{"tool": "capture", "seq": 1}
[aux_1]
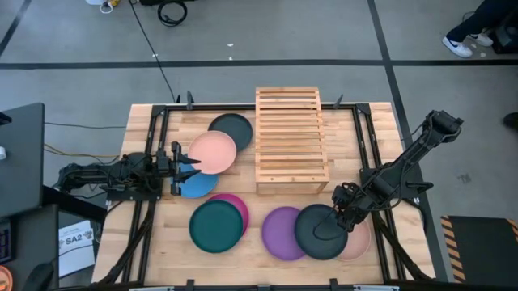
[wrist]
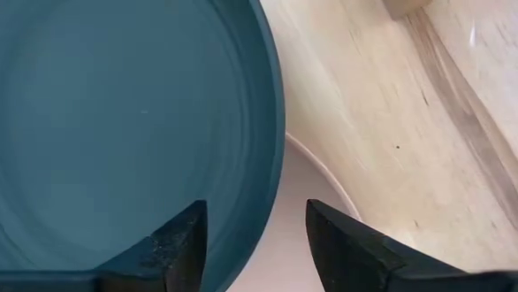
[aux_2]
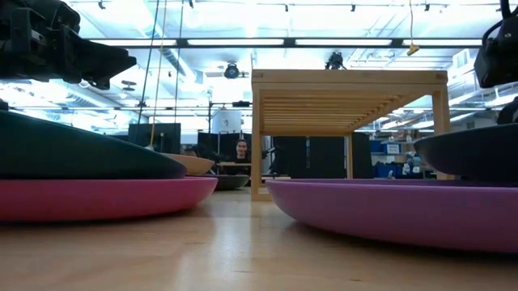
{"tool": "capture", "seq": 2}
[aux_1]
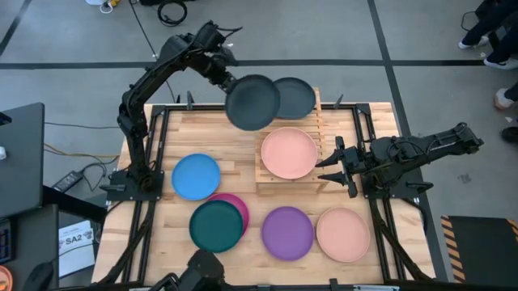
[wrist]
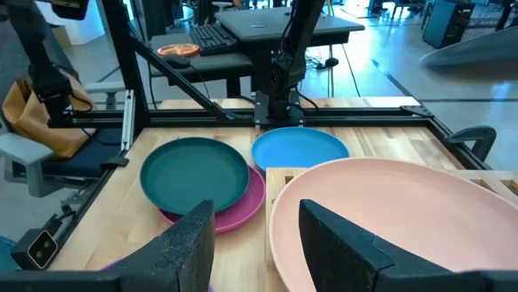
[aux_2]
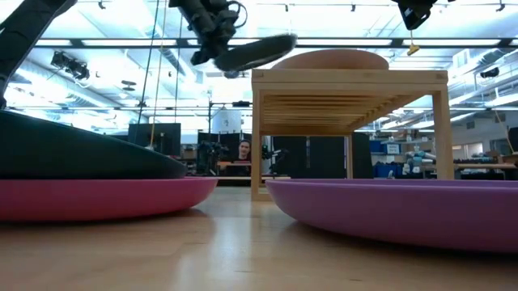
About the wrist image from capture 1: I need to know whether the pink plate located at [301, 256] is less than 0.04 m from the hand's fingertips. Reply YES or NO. NO
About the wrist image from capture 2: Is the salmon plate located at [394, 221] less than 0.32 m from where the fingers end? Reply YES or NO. YES
